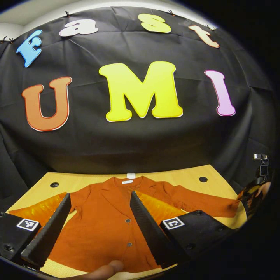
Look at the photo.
Q1. Measure the table at <184, 177> to the garment at <103, 229>, straight line.
Options: 10 inches | 19 inches
A1. 19 inches

Q2. Straight-line distance, the spot at pixel <142, 170> to the spot at pixel <98, 207>?
Options: 13 inches | 20 inches
A2. 13 inches

Q3. How far would I have to move to get from the spot at pixel <43, 67> to the spot at pixel <69, 136> in a straight line?
Options: 36 inches | 136 inches | 70 inches | 18 inches
A3. 18 inches

Q4. Between the table at <184, 177> and the garment at <103, 229>, what's closest to the camera?
Options: the garment | the table
A4. the garment

Q5. What's the depth of the spot at pixel <129, 72> in this frame?
Options: 18 inches | 11 inches | 4 inches | 6 inches
A5. 18 inches

Q6. How far does the spot at pixel <90, 173> sit from the spot at pixel <129, 72>?
Options: 38 inches | 16 inches | 59 inches | 24 inches
A6. 24 inches

Q7. The spot at pixel <69, 136> closer than the spot at pixel <142, 170>?
Options: No | Yes
A7. Yes

